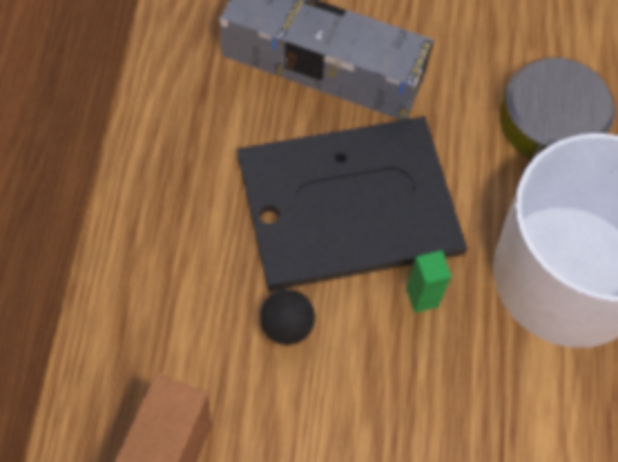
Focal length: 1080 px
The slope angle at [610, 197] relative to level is 87°.
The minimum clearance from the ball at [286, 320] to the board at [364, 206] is 11 mm.
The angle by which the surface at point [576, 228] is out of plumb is 90°.
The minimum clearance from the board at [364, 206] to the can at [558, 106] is 59 mm.
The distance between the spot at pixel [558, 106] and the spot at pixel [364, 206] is 170 mm.
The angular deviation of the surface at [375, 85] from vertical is 1°.
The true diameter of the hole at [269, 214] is 16 mm.
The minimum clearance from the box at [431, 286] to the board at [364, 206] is 17 mm.
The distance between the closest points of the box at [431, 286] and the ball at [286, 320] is 73 mm.
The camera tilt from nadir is 26°.
